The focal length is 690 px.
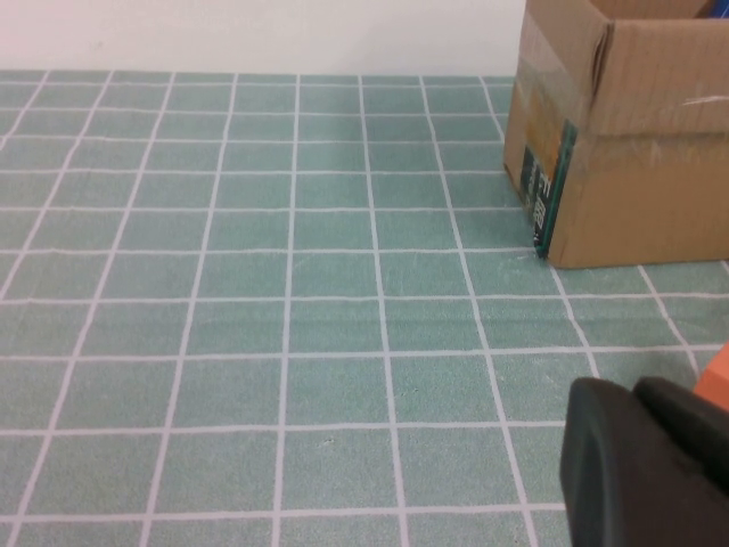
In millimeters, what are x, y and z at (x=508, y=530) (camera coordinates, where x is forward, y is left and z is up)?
(265, -56, -92)

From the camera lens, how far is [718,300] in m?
0.37

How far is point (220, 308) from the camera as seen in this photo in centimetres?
35.6

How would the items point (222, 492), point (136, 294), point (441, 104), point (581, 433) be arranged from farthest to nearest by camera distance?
point (441, 104), point (136, 294), point (222, 492), point (581, 433)

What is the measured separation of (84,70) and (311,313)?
1.136 ft

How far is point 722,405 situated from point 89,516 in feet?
0.81

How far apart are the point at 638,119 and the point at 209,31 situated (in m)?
0.36

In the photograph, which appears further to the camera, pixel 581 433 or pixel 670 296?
pixel 670 296

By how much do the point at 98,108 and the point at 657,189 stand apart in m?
0.39

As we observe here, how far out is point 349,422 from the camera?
302 millimetres

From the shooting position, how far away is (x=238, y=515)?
0.879 ft

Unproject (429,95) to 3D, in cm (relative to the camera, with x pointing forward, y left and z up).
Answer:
(54.3, -5.4, 15.2)

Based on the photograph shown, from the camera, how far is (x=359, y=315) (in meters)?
0.35

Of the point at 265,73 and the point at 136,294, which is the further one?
the point at 265,73

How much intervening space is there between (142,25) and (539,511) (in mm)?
467

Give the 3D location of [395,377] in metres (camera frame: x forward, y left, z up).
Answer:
(0.322, -0.016, -0.041)

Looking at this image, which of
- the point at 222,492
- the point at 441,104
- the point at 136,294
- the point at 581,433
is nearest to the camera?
the point at 581,433

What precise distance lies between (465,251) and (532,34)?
0.13 metres

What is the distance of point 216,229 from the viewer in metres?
0.41

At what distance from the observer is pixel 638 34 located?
29.4 centimetres

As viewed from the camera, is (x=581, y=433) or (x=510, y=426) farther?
(x=510, y=426)

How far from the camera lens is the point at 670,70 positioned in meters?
0.31

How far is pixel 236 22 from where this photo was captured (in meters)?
0.55
